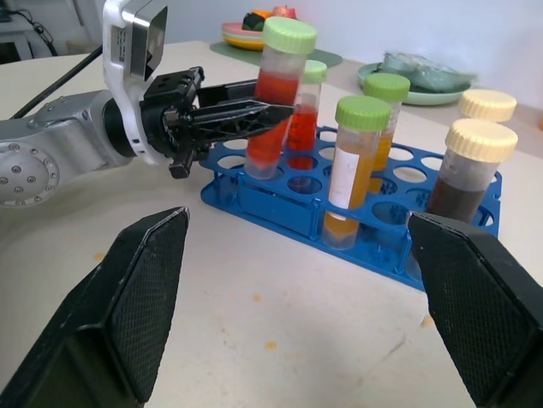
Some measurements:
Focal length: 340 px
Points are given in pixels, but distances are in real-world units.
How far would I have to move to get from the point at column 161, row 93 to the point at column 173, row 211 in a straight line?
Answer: Approx. 0.165 m
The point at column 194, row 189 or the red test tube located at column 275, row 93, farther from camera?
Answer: The point at column 194, row 189
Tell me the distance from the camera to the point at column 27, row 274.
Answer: Approx. 0.245 m
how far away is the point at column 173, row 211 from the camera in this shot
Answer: Approx. 0.090 m
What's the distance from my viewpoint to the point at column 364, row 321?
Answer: Approx. 0.226 m
